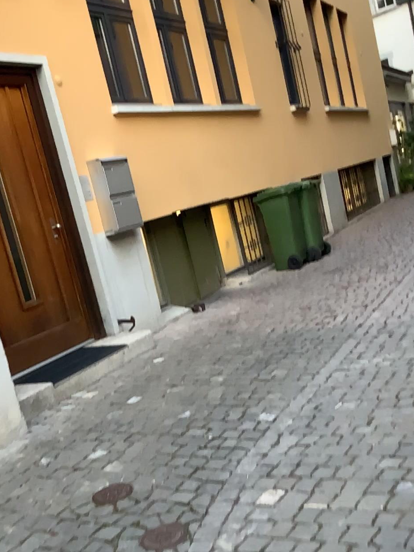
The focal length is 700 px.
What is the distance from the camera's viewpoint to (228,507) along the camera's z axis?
287cm

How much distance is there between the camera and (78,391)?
16.3 feet

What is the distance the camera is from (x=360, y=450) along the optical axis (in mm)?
3088

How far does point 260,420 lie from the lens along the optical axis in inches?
149

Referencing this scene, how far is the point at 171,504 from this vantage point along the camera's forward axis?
301 cm

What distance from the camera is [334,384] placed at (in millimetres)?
4106

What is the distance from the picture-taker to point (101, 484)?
3.34m

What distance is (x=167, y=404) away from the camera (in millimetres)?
4378

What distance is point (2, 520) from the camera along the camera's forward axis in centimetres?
313
